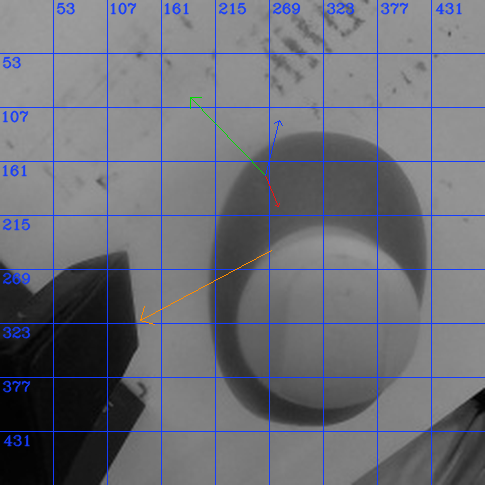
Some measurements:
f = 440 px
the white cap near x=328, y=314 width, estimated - 31 millimetres
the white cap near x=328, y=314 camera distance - 70 millimetres
